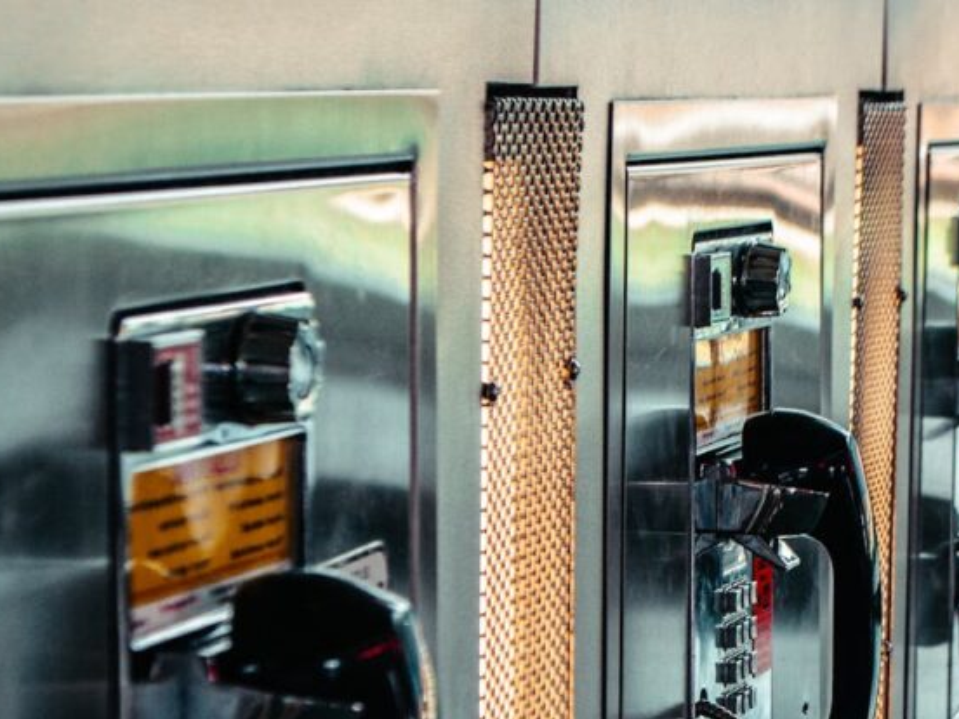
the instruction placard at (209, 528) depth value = 4 feet
